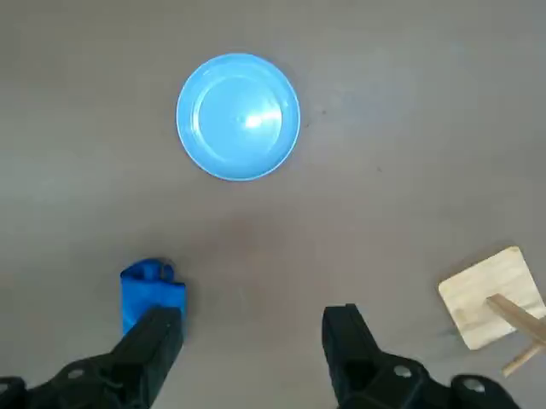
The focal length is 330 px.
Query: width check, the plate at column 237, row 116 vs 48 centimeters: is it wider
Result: No.
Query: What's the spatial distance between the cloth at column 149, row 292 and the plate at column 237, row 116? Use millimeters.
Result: 335 millimeters.
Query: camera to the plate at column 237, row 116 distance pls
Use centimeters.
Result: 54.3 centimeters.
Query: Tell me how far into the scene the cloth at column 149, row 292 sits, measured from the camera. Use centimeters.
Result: 56.5 centimeters.
